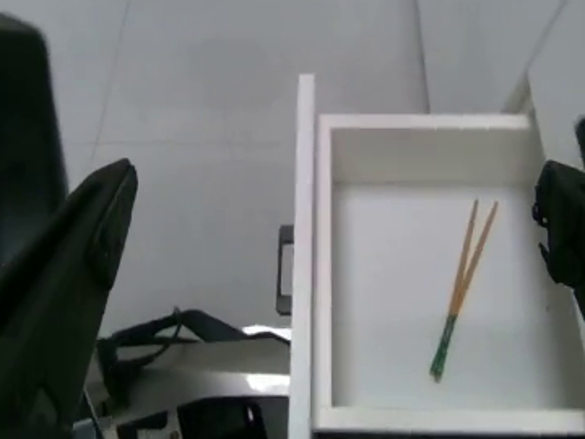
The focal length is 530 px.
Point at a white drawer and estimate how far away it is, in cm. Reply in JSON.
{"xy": [395, 171], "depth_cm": 67.5}
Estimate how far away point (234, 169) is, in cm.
113.6
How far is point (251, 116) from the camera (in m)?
1.19
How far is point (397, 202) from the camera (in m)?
0.69
